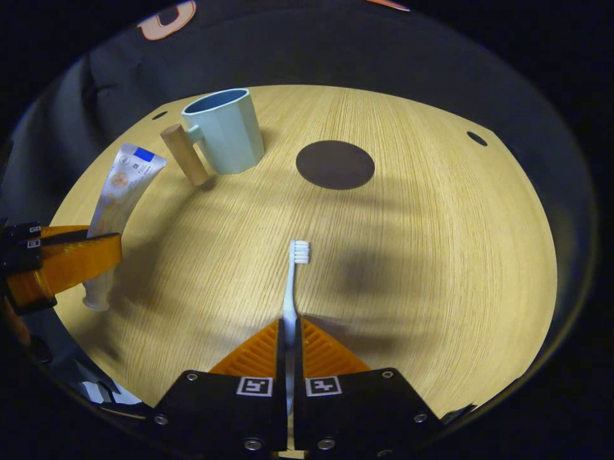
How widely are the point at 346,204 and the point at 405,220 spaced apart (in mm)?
60

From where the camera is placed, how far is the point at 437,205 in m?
0.186

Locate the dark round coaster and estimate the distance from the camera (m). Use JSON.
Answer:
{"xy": [334, 164], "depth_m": 0.215}

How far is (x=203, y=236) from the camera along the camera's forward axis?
6.83 inches

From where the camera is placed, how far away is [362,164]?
21.6 cm

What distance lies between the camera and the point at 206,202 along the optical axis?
19.5cm

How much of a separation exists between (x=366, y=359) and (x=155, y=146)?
470 mm

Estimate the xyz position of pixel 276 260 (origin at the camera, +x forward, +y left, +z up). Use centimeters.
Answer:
(15.9, 2.4, -2.8)

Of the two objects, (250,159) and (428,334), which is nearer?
(428,334)

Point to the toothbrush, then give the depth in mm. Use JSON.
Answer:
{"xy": [290, 306], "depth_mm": 138}

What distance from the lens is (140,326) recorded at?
0.406 ft

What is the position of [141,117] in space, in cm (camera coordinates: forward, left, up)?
(44.7, 59.8, 49.2)

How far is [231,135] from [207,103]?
0.074 metres

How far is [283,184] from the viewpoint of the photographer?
20.2cm

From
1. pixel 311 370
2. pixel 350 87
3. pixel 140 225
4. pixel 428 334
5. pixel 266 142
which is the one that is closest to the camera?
pixel 311 370

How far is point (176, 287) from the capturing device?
0.482 feet

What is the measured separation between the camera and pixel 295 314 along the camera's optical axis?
13.4 centimetres

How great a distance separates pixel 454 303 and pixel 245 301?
179 mm

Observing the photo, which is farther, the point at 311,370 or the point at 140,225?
the point at 140,225
